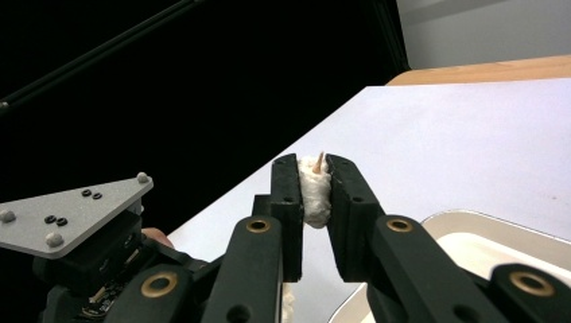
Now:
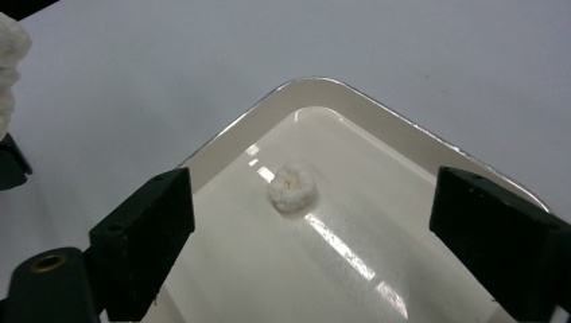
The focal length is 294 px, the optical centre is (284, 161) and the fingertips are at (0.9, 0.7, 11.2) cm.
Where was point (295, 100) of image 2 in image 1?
[441, 228]
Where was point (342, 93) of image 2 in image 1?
[479, 220]
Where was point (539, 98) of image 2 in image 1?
out of view
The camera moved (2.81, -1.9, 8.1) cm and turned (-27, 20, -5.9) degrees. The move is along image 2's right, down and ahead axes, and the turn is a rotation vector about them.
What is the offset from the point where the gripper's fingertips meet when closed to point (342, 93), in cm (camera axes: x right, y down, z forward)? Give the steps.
Match in image 1: (479, 220)
Lens distortion: small, but there's too little parallax to triangulate reliably
Estimated depth: about 16.2 cm
Right of the camera = (x - centre x) * depth / focal length = (342 - 284) * 16.2 / 294 = 3.2 cm
Down from the camera = (y - centre y) * depth / focal length = (93 - 161) * 16.2 / 294 = -3.7 cm
Offset = (right, down, depth) - fingertips = (3.2, -3.7, 16.2) - (0.9, 0.7, 11.2) = (2.3, -4.4, 5.0) cm
If I closed now, would that point be between the fingertips? no
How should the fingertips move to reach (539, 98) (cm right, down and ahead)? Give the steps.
Match in image 1: out of view, so can't triangulate
Estimated depth: about 15.4 cm
Right of the camera = (x - centre x) * depth / focal length = (539 - 284) * 15.4 / 294 = 13.4 cm
Down from the camera = (y - centre y) * depth / focal length = (98 - 161) * 15.4 / 294 = -3.3 cm
Offset = (right, down, depth) - fingertips = (13.4, -3.3, 15.4) - (0.9, 0.7, 11.2) = (12.5, -4.0, 4.2) cm
If I closed now, would that point be between the fingertips? no
